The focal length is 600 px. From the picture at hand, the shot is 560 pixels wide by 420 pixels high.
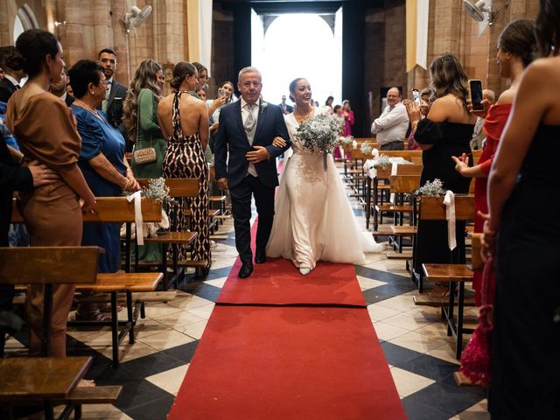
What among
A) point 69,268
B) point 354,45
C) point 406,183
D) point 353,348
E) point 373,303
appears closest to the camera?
point 69,268

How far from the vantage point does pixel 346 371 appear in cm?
382

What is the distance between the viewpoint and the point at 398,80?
80.9ft

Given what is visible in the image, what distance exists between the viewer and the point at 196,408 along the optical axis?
10.9ft

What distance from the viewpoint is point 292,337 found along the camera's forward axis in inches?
174

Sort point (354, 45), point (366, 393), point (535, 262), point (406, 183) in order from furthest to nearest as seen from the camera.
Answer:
point (354, 45)
point (406, 183)
point (366, 393)
point (535, 262)

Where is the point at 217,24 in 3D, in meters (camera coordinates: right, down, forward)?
(-2.67, -7.91, 25.56)

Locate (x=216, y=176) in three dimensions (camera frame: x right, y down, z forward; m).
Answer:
(-0.64, -0.34, 6.03)

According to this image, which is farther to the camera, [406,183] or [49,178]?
[406,183]

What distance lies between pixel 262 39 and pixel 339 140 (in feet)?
77.3

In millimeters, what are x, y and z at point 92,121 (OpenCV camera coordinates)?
(-1369, -648, 4363)

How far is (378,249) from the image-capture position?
7387 millimetres

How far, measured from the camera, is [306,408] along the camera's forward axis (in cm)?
331

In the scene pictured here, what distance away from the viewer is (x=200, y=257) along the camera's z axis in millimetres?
6262

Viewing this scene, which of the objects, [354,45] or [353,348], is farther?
[354,45]

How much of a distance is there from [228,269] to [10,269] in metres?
3.80

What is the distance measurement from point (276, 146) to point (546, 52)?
4.08 meters

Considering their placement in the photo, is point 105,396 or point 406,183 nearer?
point 105,396

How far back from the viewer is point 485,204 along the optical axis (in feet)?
12.5

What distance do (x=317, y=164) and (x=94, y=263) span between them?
3876mm

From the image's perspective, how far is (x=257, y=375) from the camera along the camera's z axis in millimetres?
3760

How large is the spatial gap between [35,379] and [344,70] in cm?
2393

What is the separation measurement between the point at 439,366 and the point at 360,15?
22805 millimetres
